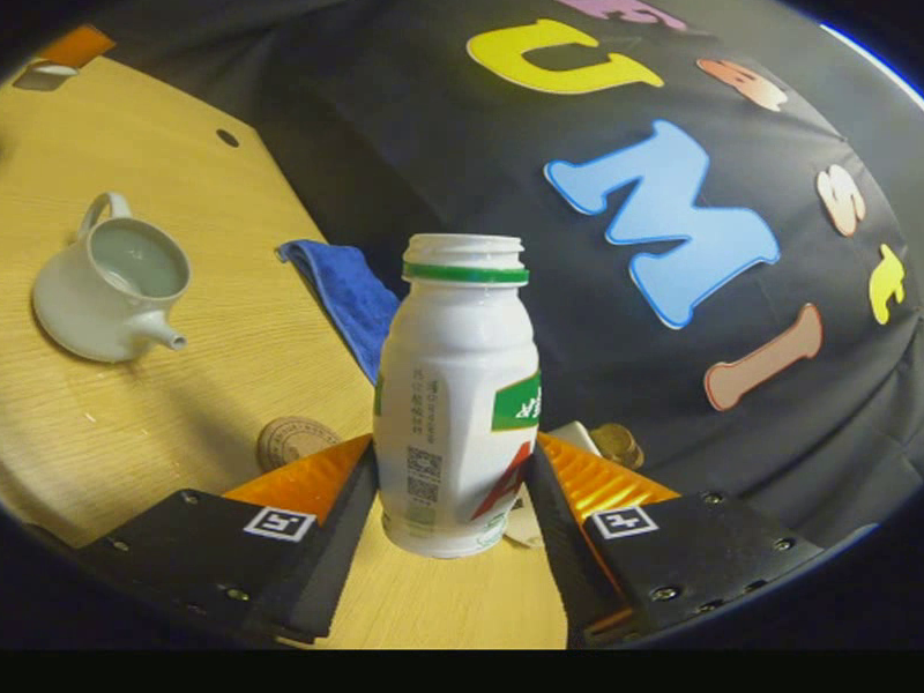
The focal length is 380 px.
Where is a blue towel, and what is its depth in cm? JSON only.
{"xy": [357, 300], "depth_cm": 41.9}
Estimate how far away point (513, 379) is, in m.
0.106
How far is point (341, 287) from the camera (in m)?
0.409
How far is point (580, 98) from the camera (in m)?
0.447
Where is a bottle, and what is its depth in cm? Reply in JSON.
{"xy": [460, 356], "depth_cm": 10.1}
